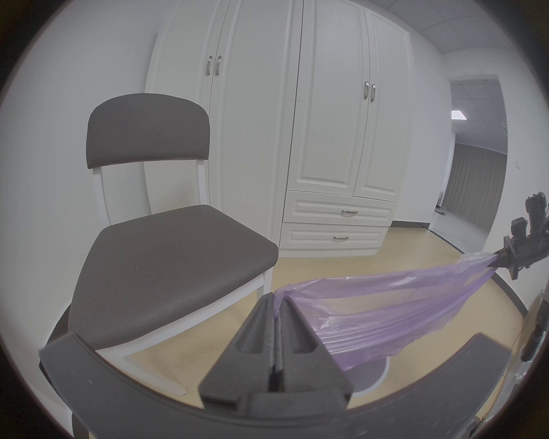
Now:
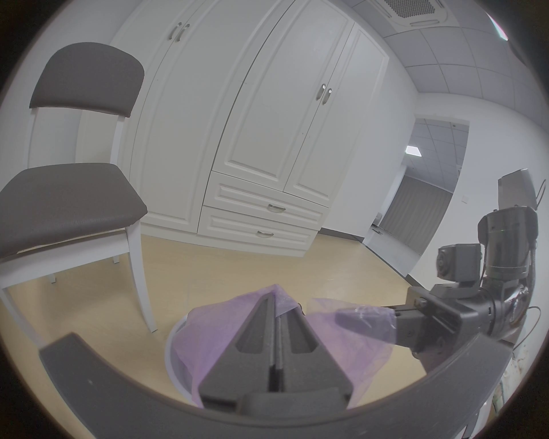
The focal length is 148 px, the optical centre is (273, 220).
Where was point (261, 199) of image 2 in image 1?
[334, 206]
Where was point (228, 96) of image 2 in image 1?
[285, 118]
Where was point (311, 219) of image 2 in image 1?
[381, 216]
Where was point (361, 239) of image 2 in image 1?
[427, 225]
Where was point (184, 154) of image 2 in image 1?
[259, 180]
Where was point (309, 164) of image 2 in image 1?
[372, 164]
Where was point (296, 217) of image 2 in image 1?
[368, 217]
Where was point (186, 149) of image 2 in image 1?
[259, 175]
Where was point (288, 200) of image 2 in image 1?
[359, 203]
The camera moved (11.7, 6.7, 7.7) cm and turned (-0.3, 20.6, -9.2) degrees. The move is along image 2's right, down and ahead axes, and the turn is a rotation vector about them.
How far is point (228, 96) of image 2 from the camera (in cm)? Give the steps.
In image 1: (285, 118)
Lens distortion: too large to triangulate
Depth ≈ 52.0 cm
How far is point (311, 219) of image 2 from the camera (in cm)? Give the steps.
In image 1: (381, 216)
Lens distortion: too large to triangulate
Depth ≈ 98.8 cm
